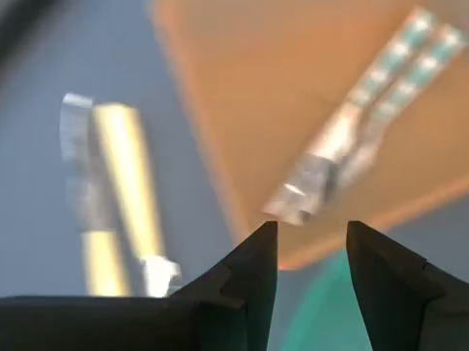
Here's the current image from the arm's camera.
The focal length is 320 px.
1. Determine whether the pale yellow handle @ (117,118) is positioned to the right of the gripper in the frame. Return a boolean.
false
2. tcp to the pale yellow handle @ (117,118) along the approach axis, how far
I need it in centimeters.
14.3
